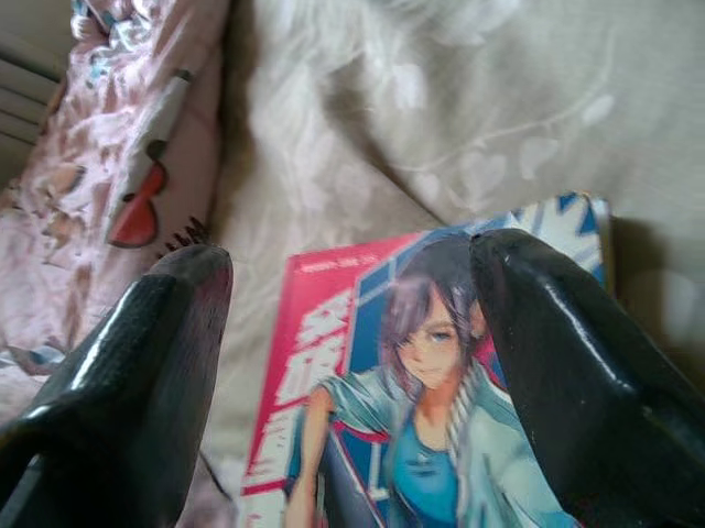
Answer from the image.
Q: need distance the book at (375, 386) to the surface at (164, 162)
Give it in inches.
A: 9.6 inches
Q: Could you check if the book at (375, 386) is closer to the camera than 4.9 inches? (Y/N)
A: N
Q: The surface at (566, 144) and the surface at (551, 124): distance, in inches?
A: 0.4 inches
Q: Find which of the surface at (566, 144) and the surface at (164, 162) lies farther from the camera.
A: The surface at (164, 162)
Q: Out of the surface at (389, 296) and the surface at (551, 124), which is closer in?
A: The surface at (551, 124)
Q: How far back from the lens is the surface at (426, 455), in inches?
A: 5.3 inches
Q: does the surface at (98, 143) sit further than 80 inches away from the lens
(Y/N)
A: N
